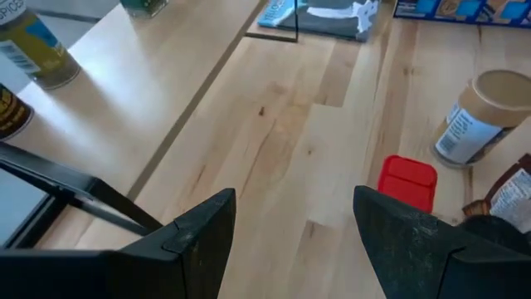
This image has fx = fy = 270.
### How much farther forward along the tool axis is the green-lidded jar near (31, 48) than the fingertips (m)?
0.170 m

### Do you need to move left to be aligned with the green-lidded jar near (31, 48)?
Yes

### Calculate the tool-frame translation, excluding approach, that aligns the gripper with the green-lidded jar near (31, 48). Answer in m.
0.231 m left / 0.061 m up

